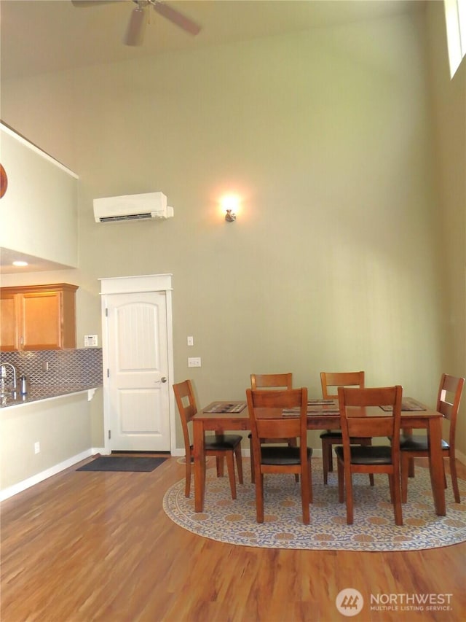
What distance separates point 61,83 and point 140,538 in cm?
562

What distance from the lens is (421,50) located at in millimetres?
4711

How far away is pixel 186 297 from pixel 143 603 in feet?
11.1

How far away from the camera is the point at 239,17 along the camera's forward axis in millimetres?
4730

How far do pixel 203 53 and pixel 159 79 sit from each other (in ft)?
2.12

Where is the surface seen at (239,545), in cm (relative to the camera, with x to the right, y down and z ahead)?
(5, 153, 269)

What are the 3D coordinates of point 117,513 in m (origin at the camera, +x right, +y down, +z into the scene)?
(-0.93, 1.63, 3.32)

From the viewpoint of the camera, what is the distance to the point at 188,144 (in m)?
5.21

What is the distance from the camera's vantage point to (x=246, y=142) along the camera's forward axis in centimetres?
507

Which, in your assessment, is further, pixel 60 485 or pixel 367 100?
pixel 367 100

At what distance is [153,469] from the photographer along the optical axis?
443 cm

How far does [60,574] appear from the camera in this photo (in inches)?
97.3

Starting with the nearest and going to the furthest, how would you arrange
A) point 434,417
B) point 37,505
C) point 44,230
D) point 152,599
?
point 152,599, point 434,417, point 37,505, point 44,230

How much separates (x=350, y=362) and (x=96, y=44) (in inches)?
193

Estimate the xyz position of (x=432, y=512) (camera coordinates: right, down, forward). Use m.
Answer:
(1.47, 1.49, 3.06)

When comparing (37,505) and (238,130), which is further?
(238,130)

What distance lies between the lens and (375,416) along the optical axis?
3.12m

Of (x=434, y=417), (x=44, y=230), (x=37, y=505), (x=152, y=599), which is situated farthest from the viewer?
(x=44, y=230)

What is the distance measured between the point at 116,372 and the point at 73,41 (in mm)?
4071

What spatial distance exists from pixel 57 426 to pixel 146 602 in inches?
113

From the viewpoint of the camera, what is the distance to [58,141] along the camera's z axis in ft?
18.2

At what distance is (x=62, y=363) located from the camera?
5.27m

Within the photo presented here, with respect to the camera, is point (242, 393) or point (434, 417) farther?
point (242, 393)
